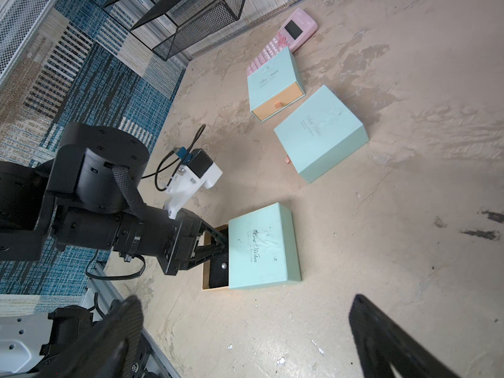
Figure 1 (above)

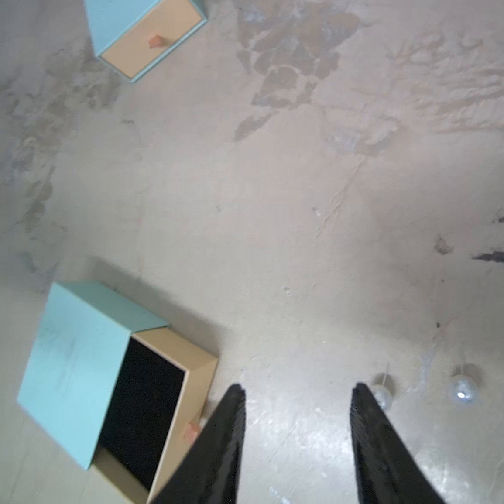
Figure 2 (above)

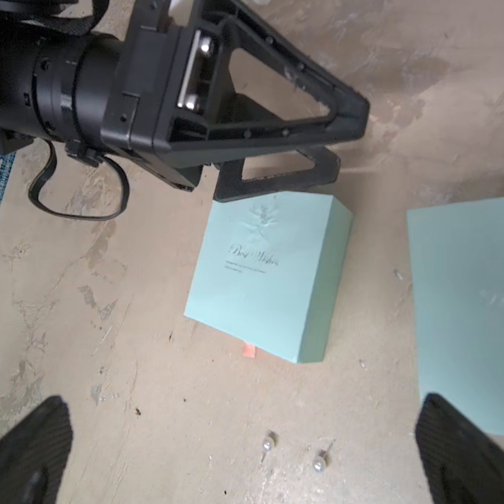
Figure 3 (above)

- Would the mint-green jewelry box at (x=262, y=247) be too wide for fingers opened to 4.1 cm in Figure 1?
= Yes
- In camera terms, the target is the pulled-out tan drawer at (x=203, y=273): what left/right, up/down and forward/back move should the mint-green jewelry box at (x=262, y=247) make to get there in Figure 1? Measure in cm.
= left by 9.0, then down by 5.5, then forward by 5.9
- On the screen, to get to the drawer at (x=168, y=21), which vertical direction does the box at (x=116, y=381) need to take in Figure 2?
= up
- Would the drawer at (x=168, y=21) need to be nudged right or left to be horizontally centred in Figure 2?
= right
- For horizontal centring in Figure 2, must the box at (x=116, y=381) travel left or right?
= right
